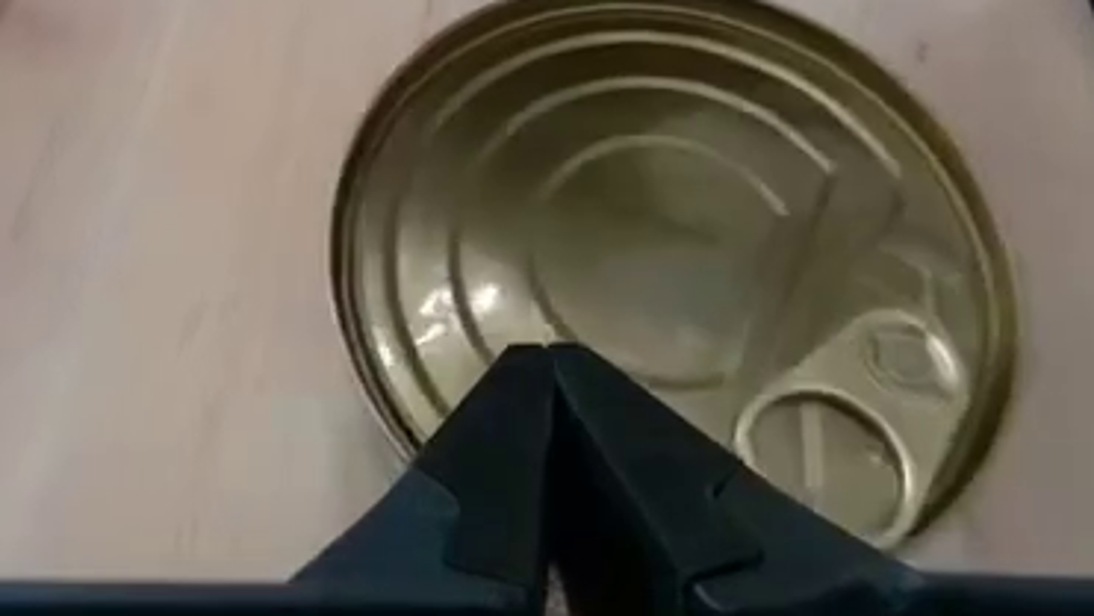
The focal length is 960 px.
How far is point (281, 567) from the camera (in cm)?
12.4
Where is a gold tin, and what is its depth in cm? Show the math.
Pixel: (653, 184)
Opposite edges: (344, 176), (1015, 310)
Size in pixels = sqrt((1015 - 344)**2 + (310 - 176)**2) = 684 px
Actual size ~ 8.0 cm
Distance = focal length * actual size / size in pixels = 960 * 8.0 / 684 = 11.2 cm
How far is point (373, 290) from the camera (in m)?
0.111
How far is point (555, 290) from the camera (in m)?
0.112
